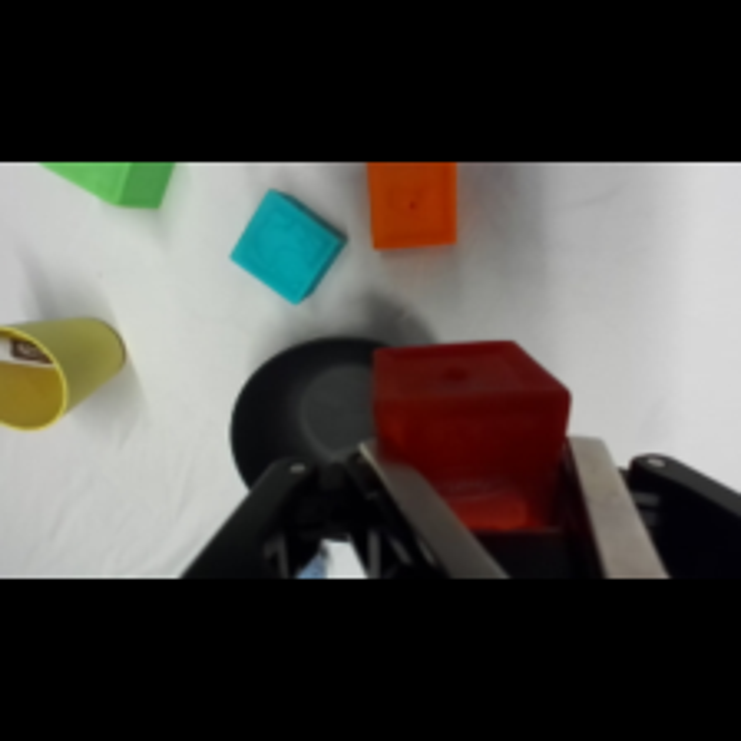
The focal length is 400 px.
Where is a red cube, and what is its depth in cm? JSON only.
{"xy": [471, 415], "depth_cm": 10.4}
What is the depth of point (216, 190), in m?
0.303
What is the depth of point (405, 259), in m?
0.309
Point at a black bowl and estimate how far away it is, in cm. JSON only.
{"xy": [305, 415], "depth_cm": 35.2}
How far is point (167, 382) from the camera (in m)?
0.355
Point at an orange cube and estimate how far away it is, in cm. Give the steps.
Location: (411, 203)
Opposite edges: (372, 206), (454, 206)
Apparent size = 454 - 372 = 82 px
Actual size: about 5.2 cm
Depth = focal length * actual size / apparent size = 400 * 5.2 / 82 = 25.4 cm
